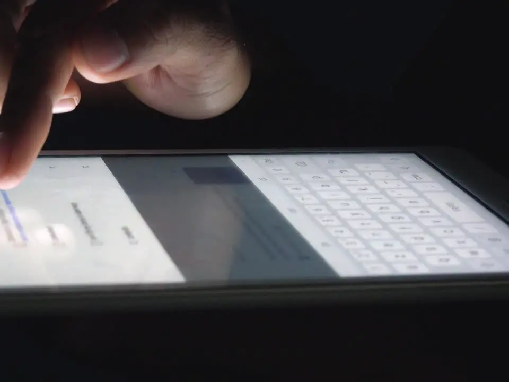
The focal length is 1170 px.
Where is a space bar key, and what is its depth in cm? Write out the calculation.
Location: (453, 207)
Opposite edges: (424, 192), (480, 222)
Apparent size = √((480 - 424)² + (222 - 192)²) = 64 px
Real size ≈ 1.9 cm
Distance = focal length × real size / apparent size = 1170 × 1.9 / 64 = 34.7 cm
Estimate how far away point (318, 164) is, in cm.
37.9
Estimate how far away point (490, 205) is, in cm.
36.0
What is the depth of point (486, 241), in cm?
33.8
